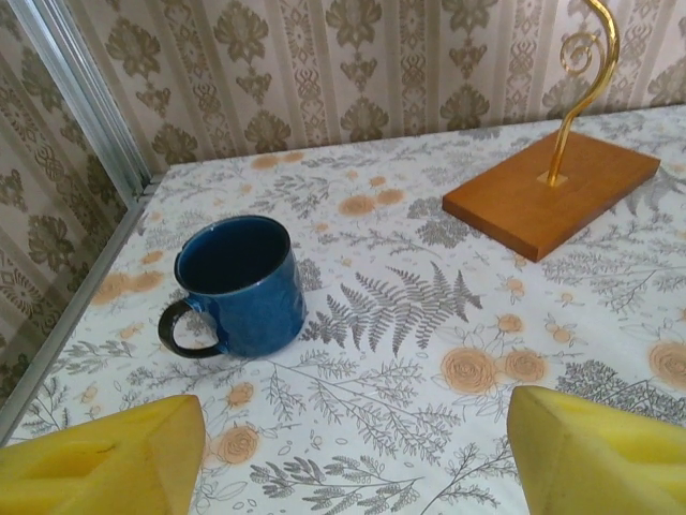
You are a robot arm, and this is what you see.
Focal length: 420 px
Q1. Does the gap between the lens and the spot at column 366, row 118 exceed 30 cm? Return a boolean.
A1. True

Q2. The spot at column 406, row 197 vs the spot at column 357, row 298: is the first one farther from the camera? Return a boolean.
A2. True

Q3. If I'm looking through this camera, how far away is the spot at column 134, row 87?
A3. Approx. 56.3 cm.

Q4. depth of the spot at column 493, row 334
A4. Approx. 33.4 cm.

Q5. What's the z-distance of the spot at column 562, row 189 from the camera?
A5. Approx. 43.3 cm.

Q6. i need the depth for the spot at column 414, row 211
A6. Approx. 46.4 cm.

